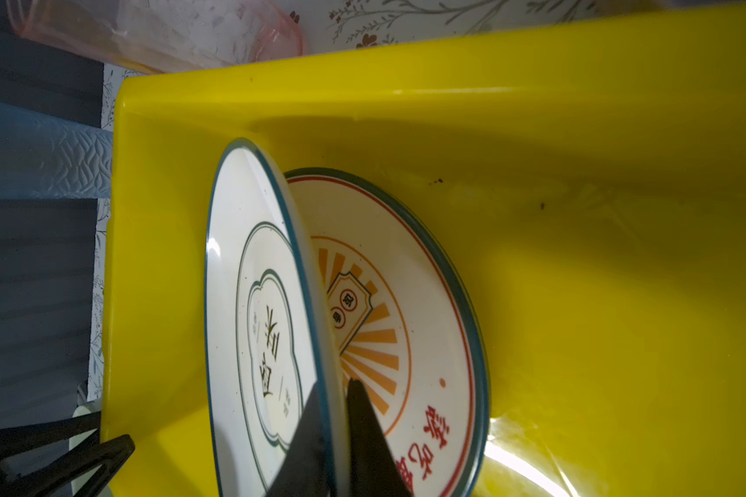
Which way should the camera pan to bring the yellow plastic bin seen at (569,113) to the centre of the view, left or right?
=> Right
If the yellow plastic bin seen at (569,113) gets towed away from the middle of the image, which side goes last, right or left?
=> Left
Drag the white emblem plate seen at (253,292) horizontally toward the nearest side edge of the frame. Which of its sides is at the back, right or left?
=> Right
